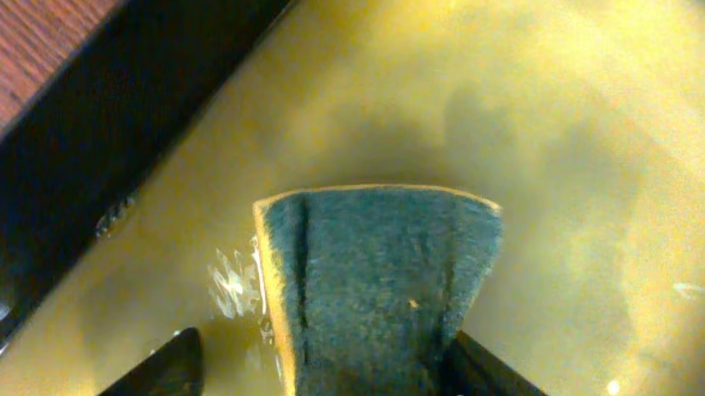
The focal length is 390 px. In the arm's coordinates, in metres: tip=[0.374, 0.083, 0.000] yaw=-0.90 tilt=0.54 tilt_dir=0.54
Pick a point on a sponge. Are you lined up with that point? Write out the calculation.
Sponge: pixel (378, 251)
Spot straight below the gripper: (318, 347)
Gap right in the picture ≈ 0.011 m
Gap up in the picture ≈ 0.024 m
Picture right, in the arm's axes = (cos(yaw), sin(yaw)) = (cos(-0.90), sin(-0.90)) = (0.622, -0.783)
Picture up, in the arm's axes = (-sin(yaw), cos(yaw)) = (0.783, 0.622)
Move = gap right × picture right + gap up × picture up = 0.011 × (0.622, -0.783) + 0.024 × (0.783, 0.622) = (0.026, 0.006) m
New position = tip + move = (0.374, 0.083) + (0.026, 0.006) = (0.400, 0.089) m
Length of the move = √(0.026² + 0.006²) = 0.027 m
Lined up (within 0.02 m)? 0.027 ≥ 0.02, so no
